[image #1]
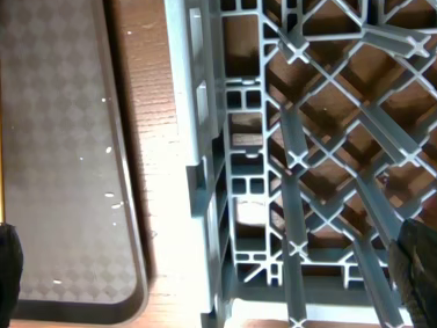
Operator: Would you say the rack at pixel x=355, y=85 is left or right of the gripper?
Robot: Right
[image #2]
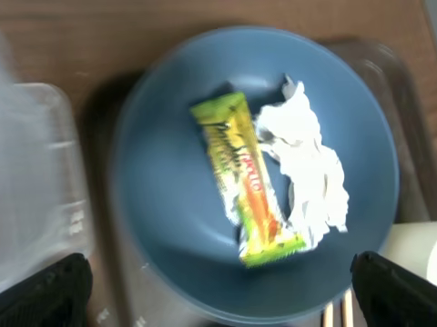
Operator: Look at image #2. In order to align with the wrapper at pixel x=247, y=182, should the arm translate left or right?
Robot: Right
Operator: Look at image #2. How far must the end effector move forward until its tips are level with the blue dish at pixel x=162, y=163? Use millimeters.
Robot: 128 millimetres
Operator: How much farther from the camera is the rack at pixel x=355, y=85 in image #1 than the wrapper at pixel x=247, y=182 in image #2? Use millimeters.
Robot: 44 millimetres
